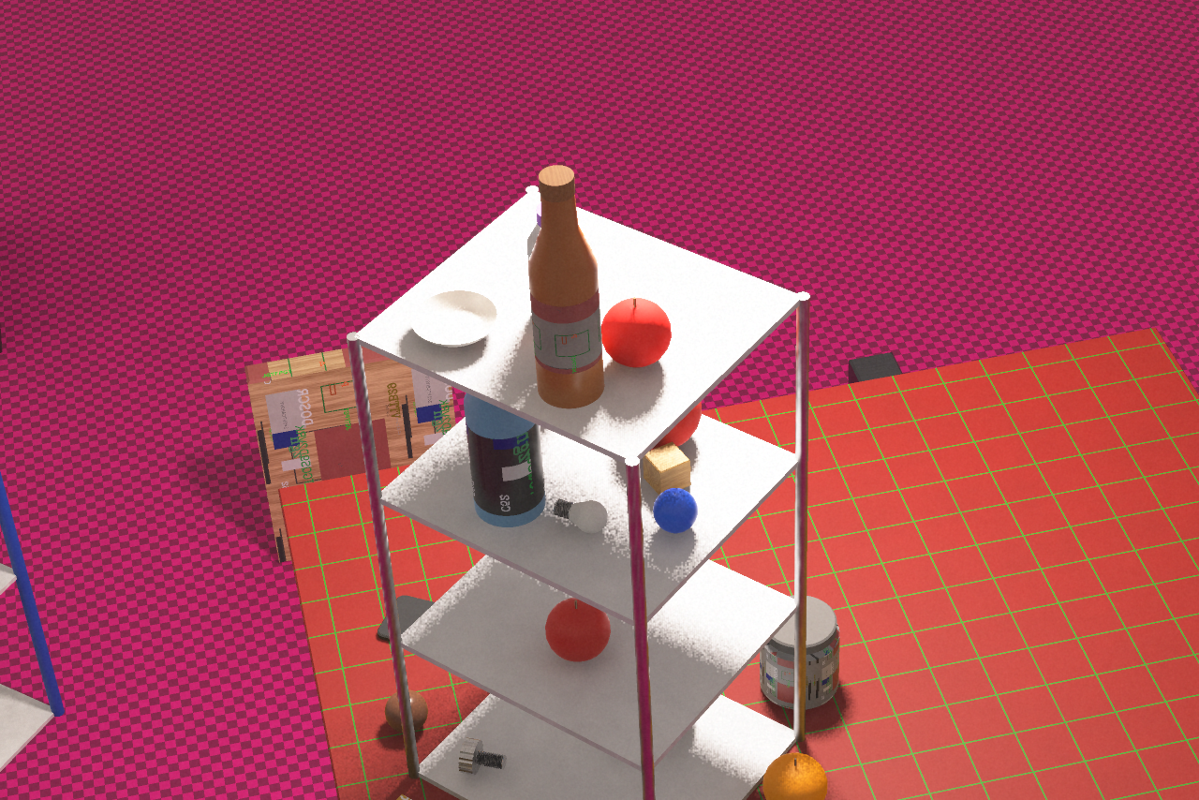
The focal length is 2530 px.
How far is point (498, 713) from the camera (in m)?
2.775
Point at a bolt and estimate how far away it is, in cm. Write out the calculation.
Location: (478, 757)
Opposite edges: (460, 754), (505, 763)
Apparent size = √((505 − 460)² + (763 − 754)²) = 46 px
Actual size ≈ 4.9 cm
Distance from the camera = focal length × actual size / apparent size = 2530 × 4.9 / 46 = 269.5 cm
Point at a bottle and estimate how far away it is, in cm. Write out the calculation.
Location: (504, 465)
Opposite edges: (469, 462), (542, 455)
Apparent size = √((542 − 469)² + (462 − 455)²) = 73 px
Actual size ≈ 6.9 cm
Distance from the camera = focal length × actual size / apparent size = 2530 × 6.9 / 73 = 239.1 cm
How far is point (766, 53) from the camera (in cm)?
536.7
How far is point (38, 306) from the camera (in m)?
4.811
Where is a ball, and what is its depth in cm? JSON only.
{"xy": [416, 710], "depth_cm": 274.1}
